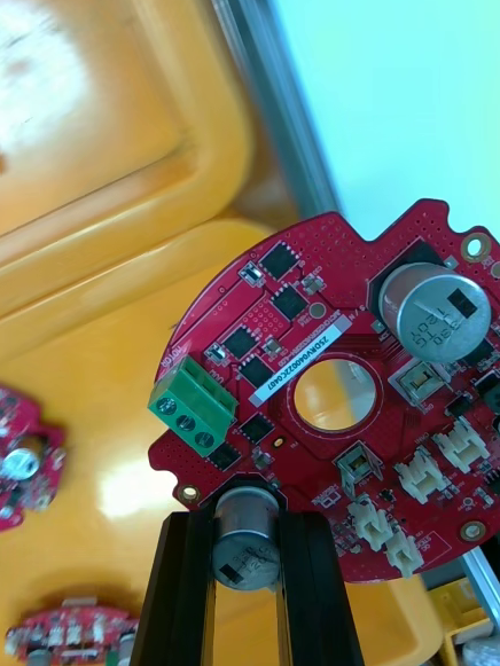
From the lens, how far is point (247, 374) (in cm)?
10.7

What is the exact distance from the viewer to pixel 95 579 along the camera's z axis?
304 millimetres

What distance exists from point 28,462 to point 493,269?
0.225 metres

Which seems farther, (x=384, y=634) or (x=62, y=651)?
(x=62, y=651)

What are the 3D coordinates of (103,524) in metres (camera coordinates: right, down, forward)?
(-0.091, 0.119, 0.284)

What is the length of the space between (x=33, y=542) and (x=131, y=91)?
265mm

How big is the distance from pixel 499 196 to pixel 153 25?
0.618 ft

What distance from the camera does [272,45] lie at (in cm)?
18.4

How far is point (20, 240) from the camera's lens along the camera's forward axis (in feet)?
0.640

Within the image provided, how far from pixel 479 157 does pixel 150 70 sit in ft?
0.527

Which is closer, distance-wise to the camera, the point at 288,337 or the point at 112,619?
the point at 288,337

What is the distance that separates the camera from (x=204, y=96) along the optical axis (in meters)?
0.131

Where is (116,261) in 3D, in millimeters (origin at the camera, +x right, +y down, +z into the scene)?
(-44, -24, 149)

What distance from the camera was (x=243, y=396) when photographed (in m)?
0.109

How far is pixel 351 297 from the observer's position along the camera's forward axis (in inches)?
4.07

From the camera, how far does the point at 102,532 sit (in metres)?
0.287

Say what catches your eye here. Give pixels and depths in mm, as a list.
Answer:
- board [328,302]: 104 mm

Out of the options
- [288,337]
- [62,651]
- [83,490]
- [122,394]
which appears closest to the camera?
[288,337]
